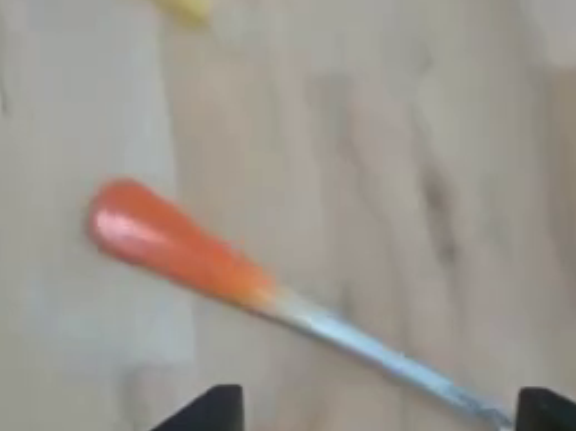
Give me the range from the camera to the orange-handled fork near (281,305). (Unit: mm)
199 mm
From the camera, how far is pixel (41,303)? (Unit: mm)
184 mm
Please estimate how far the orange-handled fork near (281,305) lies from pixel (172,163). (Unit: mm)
50 mm
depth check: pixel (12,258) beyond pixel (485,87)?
no
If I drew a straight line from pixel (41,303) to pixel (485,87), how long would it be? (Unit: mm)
157 mm
